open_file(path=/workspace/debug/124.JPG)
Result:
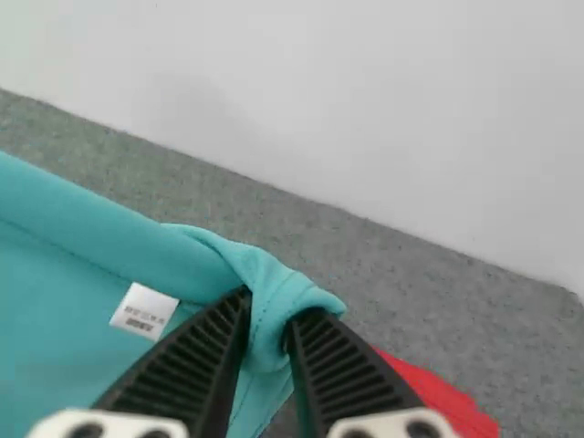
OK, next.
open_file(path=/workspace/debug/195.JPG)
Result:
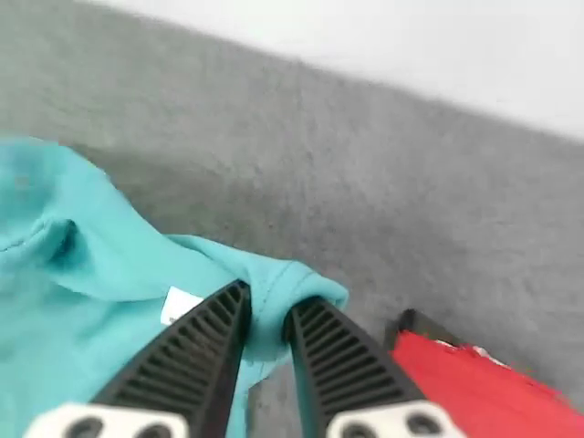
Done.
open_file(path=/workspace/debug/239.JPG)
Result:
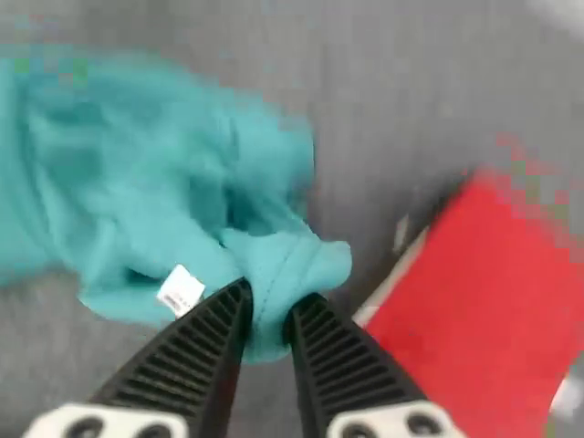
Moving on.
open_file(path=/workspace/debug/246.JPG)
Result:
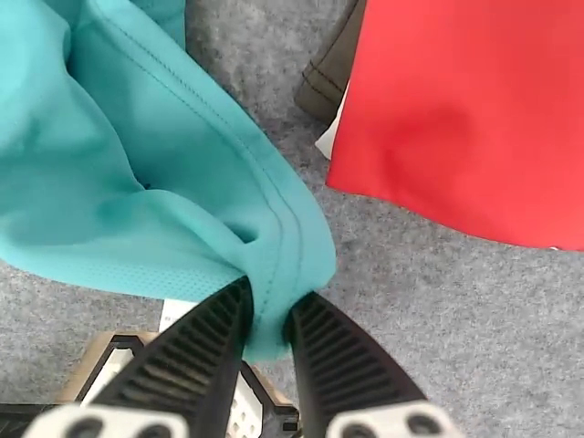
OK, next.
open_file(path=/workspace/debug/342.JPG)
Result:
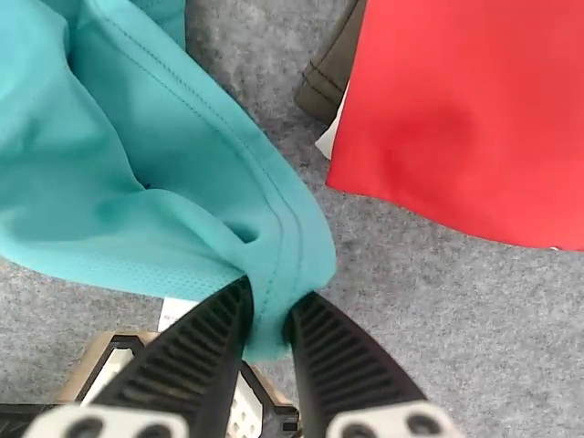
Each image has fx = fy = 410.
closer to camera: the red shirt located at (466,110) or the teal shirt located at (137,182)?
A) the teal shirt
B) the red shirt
B) the red shirt
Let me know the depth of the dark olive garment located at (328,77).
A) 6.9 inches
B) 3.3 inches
A) 6.9 inches
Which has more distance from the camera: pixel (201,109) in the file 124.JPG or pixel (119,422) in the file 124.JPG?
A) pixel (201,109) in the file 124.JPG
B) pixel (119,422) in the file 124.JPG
A) pixel (201,109) in the file 124.JPG
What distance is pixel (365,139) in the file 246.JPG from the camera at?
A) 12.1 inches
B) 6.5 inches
B) 6.5 inches
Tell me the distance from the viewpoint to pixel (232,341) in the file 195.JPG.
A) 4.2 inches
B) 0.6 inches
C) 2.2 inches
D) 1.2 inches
A) 4.2 inches
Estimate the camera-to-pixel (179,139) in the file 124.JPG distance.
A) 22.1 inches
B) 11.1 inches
A) 22.1 inches
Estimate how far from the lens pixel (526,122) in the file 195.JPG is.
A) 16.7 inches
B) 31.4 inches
A) 16.7 inches
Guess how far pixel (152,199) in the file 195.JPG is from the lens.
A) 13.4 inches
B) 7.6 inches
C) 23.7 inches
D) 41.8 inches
A) 13.4 inches
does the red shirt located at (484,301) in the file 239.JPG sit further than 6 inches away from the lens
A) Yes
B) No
A) Yes
